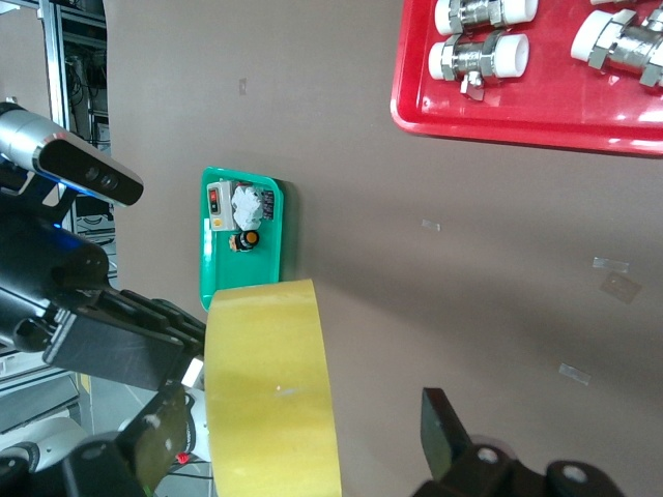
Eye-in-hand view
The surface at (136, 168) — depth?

about 116.0 cm

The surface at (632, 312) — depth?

about 40.7 cm

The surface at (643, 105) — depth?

about 37.2 cm

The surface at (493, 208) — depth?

about 48.8 cm

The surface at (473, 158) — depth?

about 49.5 cm

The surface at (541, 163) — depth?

about 44.5 cm

